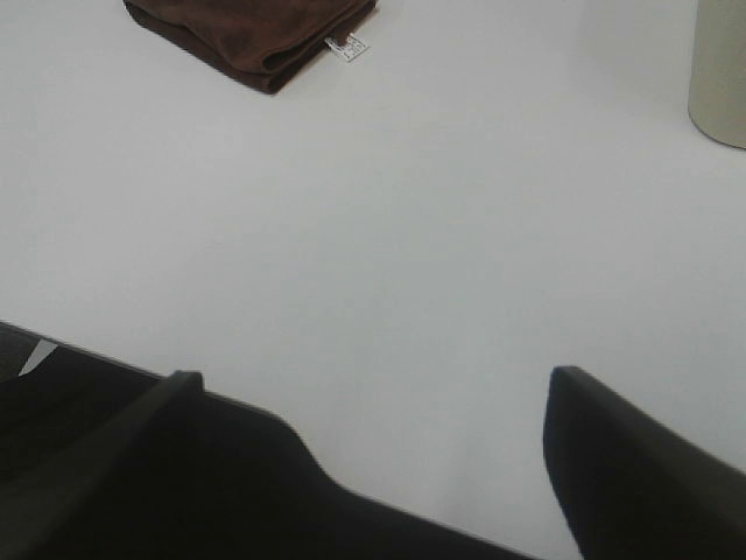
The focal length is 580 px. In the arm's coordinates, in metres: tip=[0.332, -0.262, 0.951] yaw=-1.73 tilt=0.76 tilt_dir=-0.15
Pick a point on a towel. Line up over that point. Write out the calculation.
Towel: at (251, 33)
Spot straight below the gripper: (369, 470)
Offset right in the image ≈ -0.096 m
Offset up in the image ≈ 0.341 m
Image right, in the arm's axes = (cos(yaw), sin(yaw)) = (cos(-1.73), sin(-1.73)) = (-0.159, -0.987)
Image up, in the arm's axes = (-sin(yaw), cos(yaw)) = (0.987, -0.159)
Move = offset right × image right + offset up × image up = -0.096 × (-0.159, -0.987) + 0.341 × (0.987, -0.159) = (0.352, 0.041) m
Goal = tip + move = (0.332, -0.262) + (0.352, 0.041) = (0.684, -0.221) m
Length of the move = √(0.352² + 0.041²) = 0.354 m
Lined up already (within 0.02 m)? 0.354 ≥ 0.02, so no
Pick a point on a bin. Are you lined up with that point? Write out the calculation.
Bin: at (722, 83)
Spot straight below the gripper: (369, 470)
Offset right in the image ≈ 0.233 m
Offset up in the image ≈ 0.238 m
Image right, in the arm's axes = (cos(yaw), sin(yaw)) = (cos(-1.73), sin(-1.73)) = (-0.159, -0.987)
Image up, in the arm's axes = (-sin(yaw), cos(yaw)) = (0.987, -0.159)
Move = offset right × image right + offset up × image up = 0.233 × (-0.159, -0.987) + 0.238 × (0.987, -0.159) = (0.198, -0.268) m
Goal = tip + move = (0.332, -0.262) + (0.198, -0.268) = (0.530, -0.530) m
Length of the move = √(0.198² + (-0.268)²) = 0.333 m
Lined up (within 0.02 m)? 0.333 ≥ 0.02, so no
